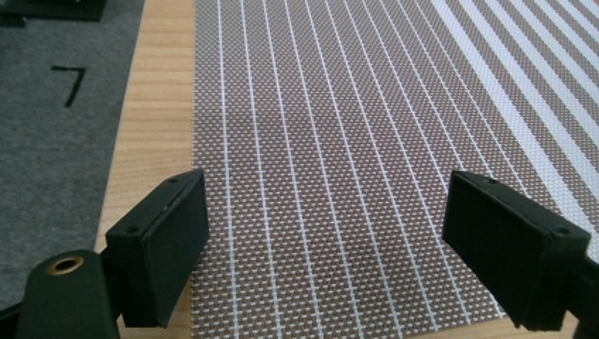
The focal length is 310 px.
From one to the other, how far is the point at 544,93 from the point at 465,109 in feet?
0.190

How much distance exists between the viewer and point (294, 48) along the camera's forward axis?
6.31 inches

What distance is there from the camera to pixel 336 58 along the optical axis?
16.1 centimetres

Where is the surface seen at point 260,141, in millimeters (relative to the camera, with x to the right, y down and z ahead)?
(-16, -12, 128)

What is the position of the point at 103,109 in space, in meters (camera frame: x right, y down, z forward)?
(-0.567, -0.175, 0.882)

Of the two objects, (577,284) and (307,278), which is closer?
(577,284)

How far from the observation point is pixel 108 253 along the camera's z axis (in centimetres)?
6.3

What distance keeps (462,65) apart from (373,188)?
0.105 meters

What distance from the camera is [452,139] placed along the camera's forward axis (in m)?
0.144

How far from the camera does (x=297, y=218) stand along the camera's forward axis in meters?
0.113

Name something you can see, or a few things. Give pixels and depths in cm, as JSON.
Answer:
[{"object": "floor", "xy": [68, 84], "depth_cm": 90.7}, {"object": "placemat", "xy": [339, 140], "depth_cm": 13.4}]

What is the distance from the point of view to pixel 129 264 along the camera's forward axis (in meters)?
0.062

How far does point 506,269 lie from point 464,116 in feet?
0.335

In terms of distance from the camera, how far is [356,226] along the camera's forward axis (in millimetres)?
115

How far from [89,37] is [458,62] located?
121.5 centimetres

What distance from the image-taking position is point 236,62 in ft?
0.489

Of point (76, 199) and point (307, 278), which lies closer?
point (307, 278)

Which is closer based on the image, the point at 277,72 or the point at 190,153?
the point at 190,153
